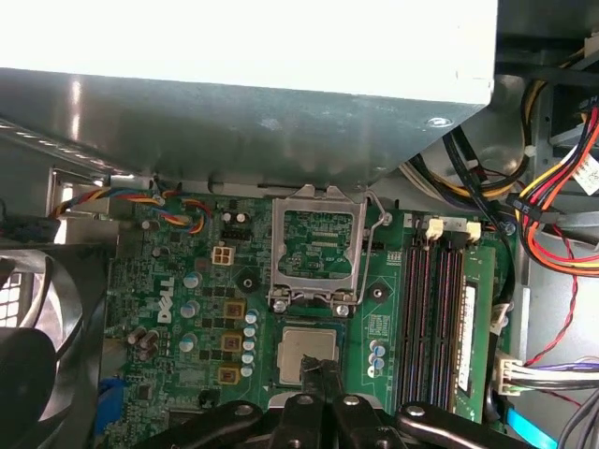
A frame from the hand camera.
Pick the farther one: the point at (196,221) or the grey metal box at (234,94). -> The point at (196,221).
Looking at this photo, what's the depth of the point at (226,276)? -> Approximately 21.6 cm.
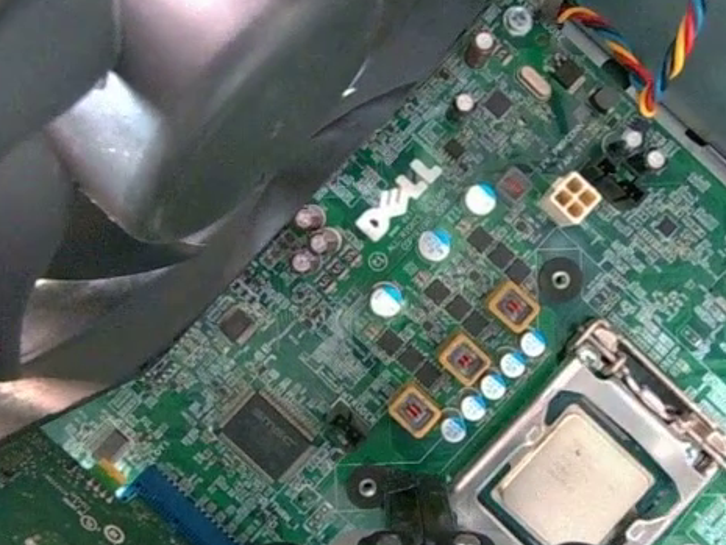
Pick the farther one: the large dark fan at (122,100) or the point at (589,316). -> The point at (589,316).
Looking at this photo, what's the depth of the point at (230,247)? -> Approximately 11.2 cm.
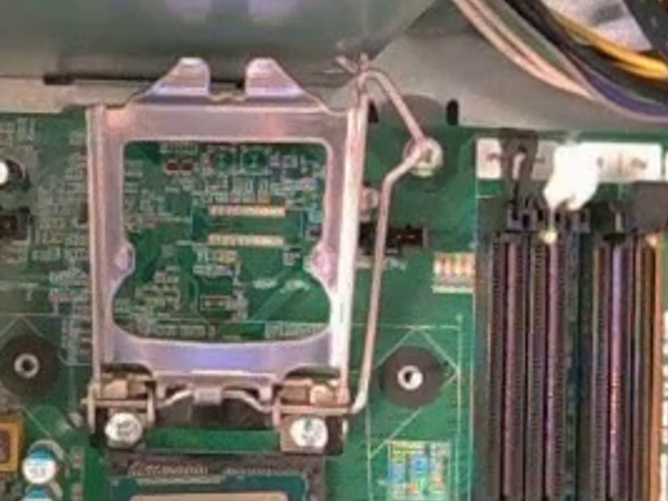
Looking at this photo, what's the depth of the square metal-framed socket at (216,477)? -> Approximately 19.2 cm.
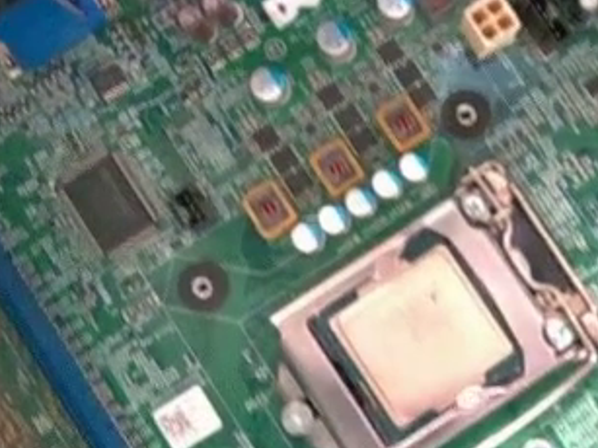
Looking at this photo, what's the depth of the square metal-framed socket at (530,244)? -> Approximately 18.0 cm.
